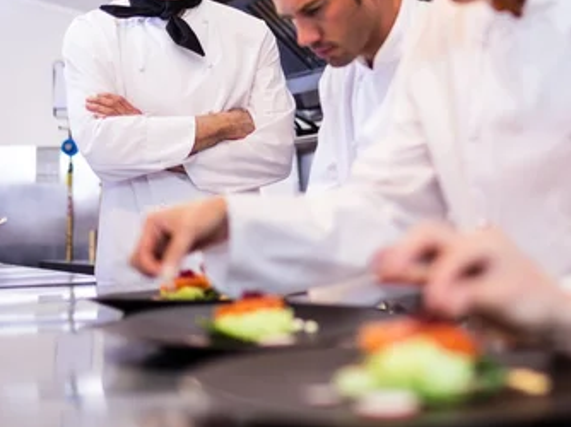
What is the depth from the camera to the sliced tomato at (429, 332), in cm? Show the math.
Edge pixels: (357, 338), (478, 341)
True span across the view ≈ 9.6 cm
Span in pixels = sqrt((478 - 357)^2 + (341 - 338)^2) = 121 px
Focal length ≈ 1000 px
Distance = focal length * true span / span in pixels = 1000 * 9.6 / 121 = 79.3 cm
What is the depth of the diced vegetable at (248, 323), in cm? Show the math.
Edge pixels: (211, 327), (296, 323)
True span across the view ≈ 9.9 cm
Span in pixels = sqrt((296 - 211)^2 + (327 - 323)^2) = 85 px
Distance = focal length * true span / span in pixels = 1000 * 9.9 / 85 = 116.5 cm
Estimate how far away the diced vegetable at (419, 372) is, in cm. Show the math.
Edge pixels: (366, 356), (470, 390)
True span across the view ≈ 8.0 cm
Span in pixels = sqrt((470 - 366)^2 + (390 - 356)^2) = 109 px
Distance = focal length * true span / span in pixels = 1000 * 8.0 / 109 = 73.4 cm
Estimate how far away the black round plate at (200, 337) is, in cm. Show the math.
Edge pixels: (107, 322), (383, 319)
True span across the view ≈ 34.7 cm
Span in pixels = sqrt((383 - 107)^2 + (322 - 319)^2) = 276 px
Distance = focal length * true span / span in pixels = 1000 * 34.7 / 276 = 125.7 cm
